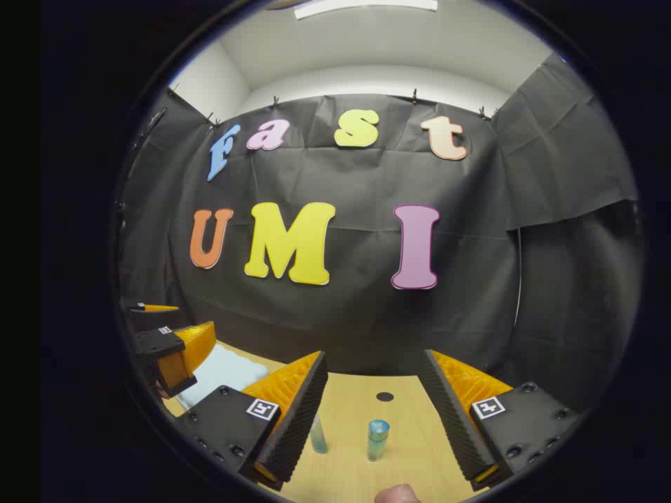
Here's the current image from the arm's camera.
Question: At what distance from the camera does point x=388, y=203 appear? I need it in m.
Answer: 0.788 meters

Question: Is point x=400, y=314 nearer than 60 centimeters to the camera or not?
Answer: no

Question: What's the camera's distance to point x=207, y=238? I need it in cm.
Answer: 94.0 centimeters

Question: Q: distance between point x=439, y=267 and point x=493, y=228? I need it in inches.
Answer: 12.3 inches

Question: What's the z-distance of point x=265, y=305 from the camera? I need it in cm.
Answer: 84.1 centimeters

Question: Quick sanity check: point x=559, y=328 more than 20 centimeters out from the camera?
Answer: yes

